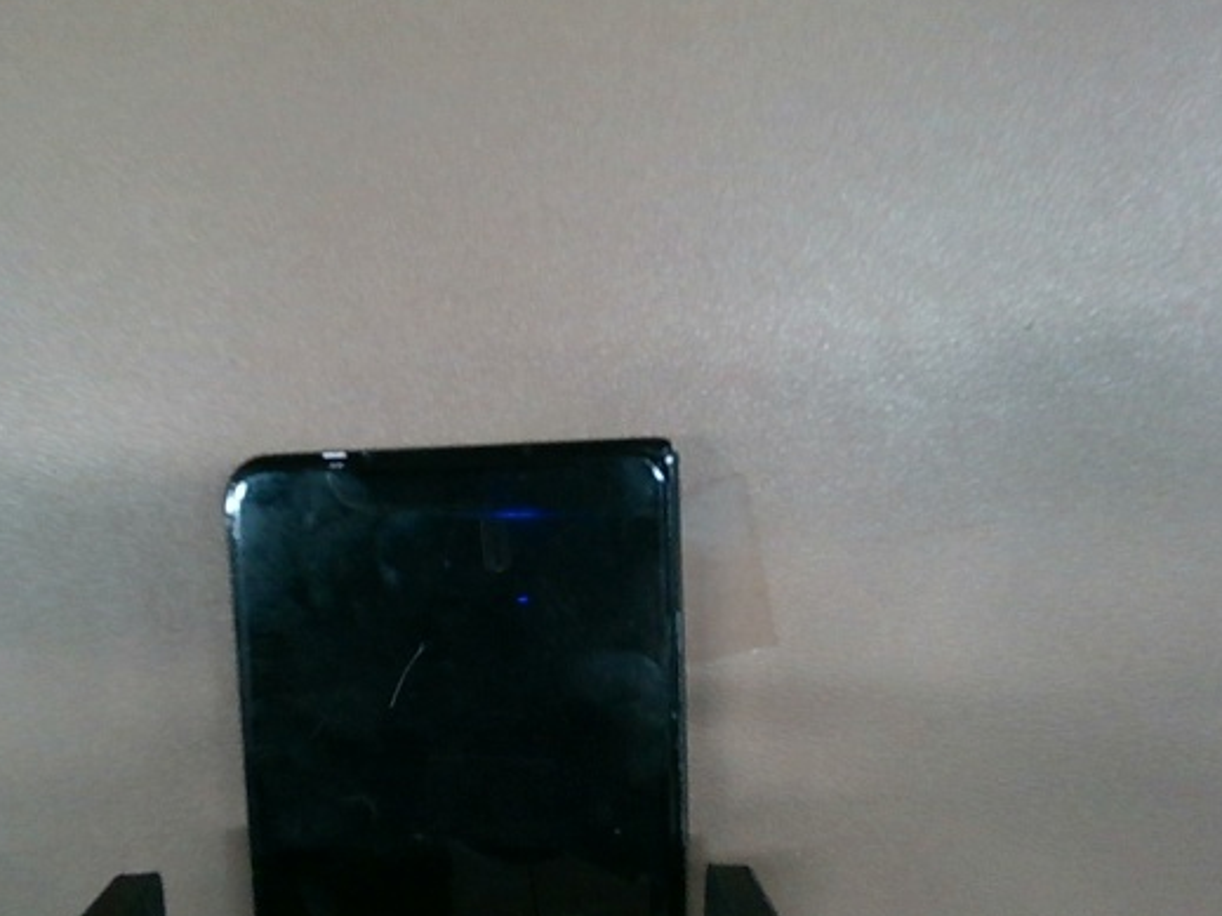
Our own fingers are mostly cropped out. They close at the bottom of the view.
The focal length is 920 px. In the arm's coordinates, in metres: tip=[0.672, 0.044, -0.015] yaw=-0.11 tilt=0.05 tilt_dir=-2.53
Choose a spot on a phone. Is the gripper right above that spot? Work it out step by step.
Phone: at (460, 615)
Going straight down, the gripper lands at: (439, 887)
Gap right in the picture ≈ 0.006 m
Gap up in the picture ≈ 0.053 m
Picture right, in the arm's axes = (cos(yaw), sin(yaw)) = (cos(-0.11), sin(-0.11)) = (0.994, -0.110)
Picture up, in the arm's axes = (-sin(yaw), cos(yaw)) = (0.110, 0.994)
Move = gap right * picture right + gap up * picture up = 0.006 * (0.994, -0.110) + 0.053 * (0.110, 0.994) = (0.012, 0.052) m
Target = tip + move = (0.672, 0.044) + (0.012, 0.052) = (0.684, 0.096) m
Distance to move = sqrt(0.012^2 + 0.052^2) = 0.053 m
Lined up (within 0.02 m)? 0.053 >= 0.02, so no
